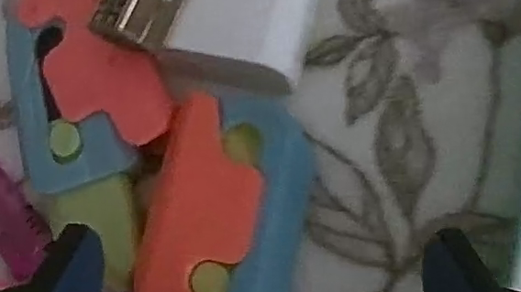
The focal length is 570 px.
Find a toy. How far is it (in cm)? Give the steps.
Pixel: (225, 224)
Opposite edges: (150, 210), (299, 241)
Size in pixels = √((299 − 150)² + (241 − 210)²) = 152 px
True size ≈ 4.0 cm
Depth = focal length × true size / size in pixels = 570 × 4.0 / 152 = 15.0 cm
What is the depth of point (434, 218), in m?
0.152
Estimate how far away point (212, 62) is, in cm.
15.6
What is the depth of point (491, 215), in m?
0.149
